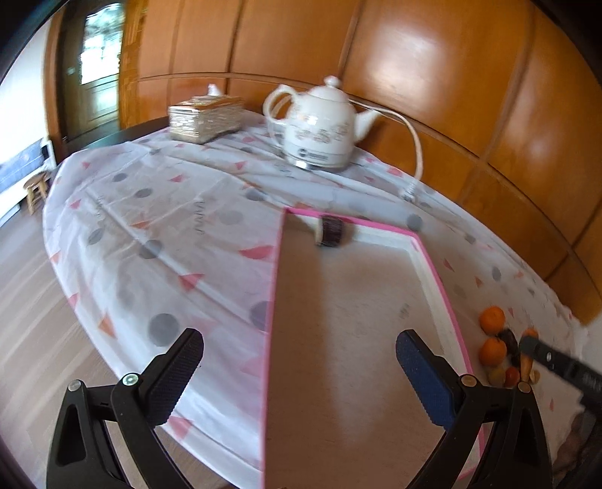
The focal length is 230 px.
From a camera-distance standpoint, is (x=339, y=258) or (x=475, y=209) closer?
(x=339, y=258)

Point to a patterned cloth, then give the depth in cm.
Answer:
[151,226], 24.5 cm

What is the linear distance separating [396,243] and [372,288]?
0.095m

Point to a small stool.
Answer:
(36,188)

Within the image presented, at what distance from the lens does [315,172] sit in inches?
16.69

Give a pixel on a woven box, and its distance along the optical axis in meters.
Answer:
[205,117], 0.416 meters

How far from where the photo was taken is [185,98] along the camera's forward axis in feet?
2.168

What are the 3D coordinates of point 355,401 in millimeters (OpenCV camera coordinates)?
(45, 112, 157)

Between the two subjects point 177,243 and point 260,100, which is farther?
point 260,100

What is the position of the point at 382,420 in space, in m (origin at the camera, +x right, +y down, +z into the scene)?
(0.067, 0.129, 0.147)

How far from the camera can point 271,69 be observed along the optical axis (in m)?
0.477

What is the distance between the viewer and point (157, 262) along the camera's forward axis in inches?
8.28

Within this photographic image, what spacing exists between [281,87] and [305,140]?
0.136 metres

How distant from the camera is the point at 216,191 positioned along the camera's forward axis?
1.043 feet

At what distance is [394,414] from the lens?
0.151 meters

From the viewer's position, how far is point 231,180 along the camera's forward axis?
0.335m

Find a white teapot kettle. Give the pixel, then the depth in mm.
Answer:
(320, 128), 373 mm

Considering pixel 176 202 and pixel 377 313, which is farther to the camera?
pixel 176 202

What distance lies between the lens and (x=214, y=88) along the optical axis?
1.411 feet

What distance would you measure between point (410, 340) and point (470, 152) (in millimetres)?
522

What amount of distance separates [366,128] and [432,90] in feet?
0.640
